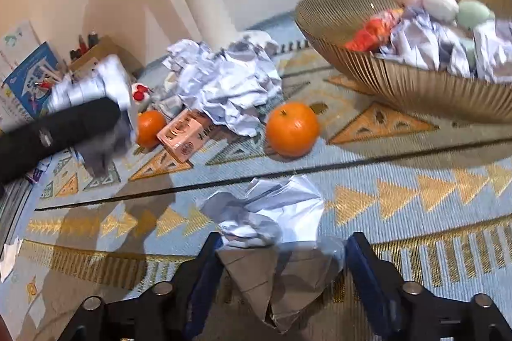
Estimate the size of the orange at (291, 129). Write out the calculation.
True size: about 3.9 cm
Edges: (279, 153), (304, 104)
Size in pixels = sqrt((304 - 279)^2 + (153 - 104)^2) = 55 px
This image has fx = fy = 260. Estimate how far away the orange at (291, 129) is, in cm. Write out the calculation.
Depth = focal length * true size / size in pixels = 260 * 3.9 / 55 = 18.4 cm
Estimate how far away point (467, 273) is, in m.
0.101
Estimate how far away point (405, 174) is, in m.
0.151
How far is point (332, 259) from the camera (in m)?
0.119
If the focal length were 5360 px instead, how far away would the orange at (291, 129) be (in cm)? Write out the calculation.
Depth = focal length * true size / size in pixels = 5360 * 3.9 / 55 = 380.1 cm
